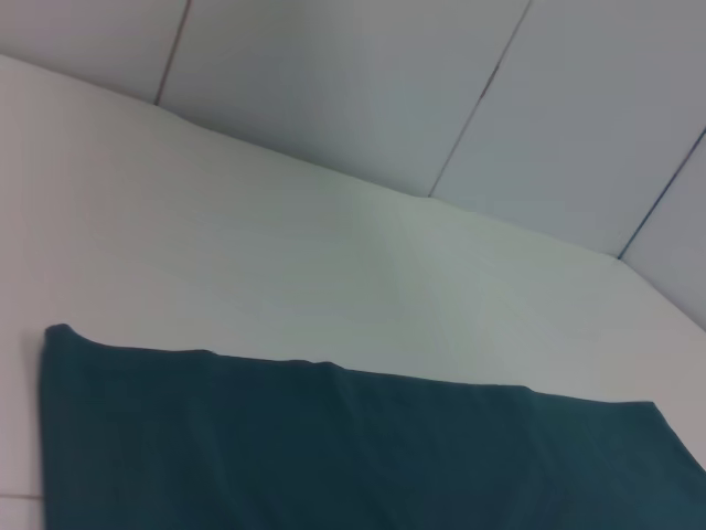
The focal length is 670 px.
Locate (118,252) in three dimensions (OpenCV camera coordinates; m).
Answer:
(-0.164, -0.013, 0.486)

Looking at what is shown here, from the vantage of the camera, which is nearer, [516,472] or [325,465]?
[325,465]

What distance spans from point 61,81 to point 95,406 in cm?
51.6

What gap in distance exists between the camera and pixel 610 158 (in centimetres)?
102.0

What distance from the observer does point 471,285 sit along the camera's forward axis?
73.3 centimetres

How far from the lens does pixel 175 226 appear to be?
1.830 feet

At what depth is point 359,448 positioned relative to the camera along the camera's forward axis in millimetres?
405

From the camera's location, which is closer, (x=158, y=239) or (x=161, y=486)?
(x=161, y=486)

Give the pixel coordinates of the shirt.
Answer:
(332,453)

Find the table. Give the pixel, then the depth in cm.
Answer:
(277, 254), 59.6 cm

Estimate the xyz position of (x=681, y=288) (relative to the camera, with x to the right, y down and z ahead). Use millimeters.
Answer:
(510, 29, 1031)

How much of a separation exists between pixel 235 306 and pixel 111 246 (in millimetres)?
99

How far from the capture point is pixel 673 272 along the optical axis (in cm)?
104.8

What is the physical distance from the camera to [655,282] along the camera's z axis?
1068 mm

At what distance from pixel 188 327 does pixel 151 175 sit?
0.241 meters

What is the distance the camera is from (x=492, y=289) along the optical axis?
0.752 metres

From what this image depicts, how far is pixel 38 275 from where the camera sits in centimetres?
42.3

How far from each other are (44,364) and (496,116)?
2.388ft
